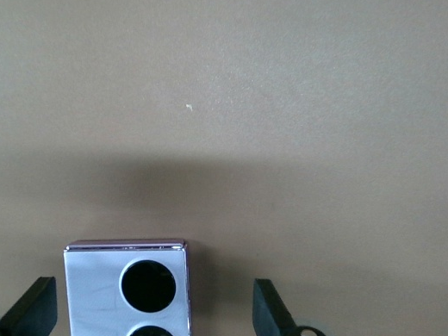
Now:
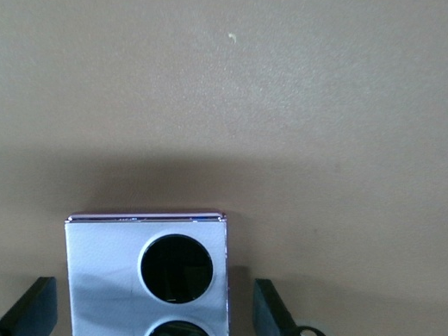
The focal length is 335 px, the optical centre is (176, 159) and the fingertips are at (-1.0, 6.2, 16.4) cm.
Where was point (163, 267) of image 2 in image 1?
[139, 284]
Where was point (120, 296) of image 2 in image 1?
[106, 307]
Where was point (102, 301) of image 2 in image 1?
[93, 311]
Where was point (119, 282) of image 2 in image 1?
[105, 296]
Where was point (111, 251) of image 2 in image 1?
[99, 273]
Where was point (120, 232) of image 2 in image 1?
[105, 258]
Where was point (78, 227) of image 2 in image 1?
[74, 255]
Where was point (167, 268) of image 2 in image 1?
[142, 285]
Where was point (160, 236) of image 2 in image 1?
[135, 261]
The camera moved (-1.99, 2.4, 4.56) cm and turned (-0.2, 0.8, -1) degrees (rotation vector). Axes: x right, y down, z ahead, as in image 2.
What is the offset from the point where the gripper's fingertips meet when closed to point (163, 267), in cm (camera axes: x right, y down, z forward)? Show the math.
Match in image 1: (139, 284)
Lens distortion: small
With the camera's turn undone = (139, 284) rotated by (0.2, -0.8, 1) degrees = (132, 282)
Shift in x = 132 - 163 = -31 px
Pixels from centre = 132 - 176 = -44 px
Depth = (focal length * move right - pixels from centre * move ahead) / shift = (335 * (-1.99) - (-44) * 4.56) / (-31) = (-666.65 - (-200.64)) / (-31) = -466.01 / (-31) = 15.0 cm
Right of the camera = (x - centre x) * depth / focal length = (163 - 176) * 15.0 / 335 = -0.6 cm
Down from the camera = (y - centre y) * depth / focal length = (267 - 159) * 15.0 / 335 = 4.8 cm
Offset = (right, down, depth) - fingertips = (-0.6, 4.8, 15.0) - (-1.0, 6.2, 16.4) = (0.4, -1.4, -1.4) cm
Between the fingers? maybe
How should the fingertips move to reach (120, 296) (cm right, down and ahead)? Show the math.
Match in image 1: (106, 307)
Lens distortion: small
With the camera's turn undone = (106, 307) rotated by (0.2, -0.8, 1) degrees = (99, 305)
Shift in x = 99 - 120 = -21 px
Pixels from centre = 99 - 176 = -77 px
Depth = (focal length * move right - pixels from centre * move ahead) / shift = (335 * (-1.99) - (-77) * 4.56) / (-21) = (-666.65 - (-351.12)) / (-21) = -315.53 / (-21) = 15.0 cm
Right of the camera = (x - centre x) * depth / focal length = (120 - 176) * 15.0 / 335 = -2.5 cm
Down from the camera = (y - centre y) * depth / focal length = (296 - 159) * 15.0 / 335 = 6.1 cm
Offset = (right, down, depth) - fingertips = (-2.5, 6.1, 15.0) - (-1.0, 6.2, 16.4) = (-1.5, -0.1, -1.4) cm
Between the fingers? yes
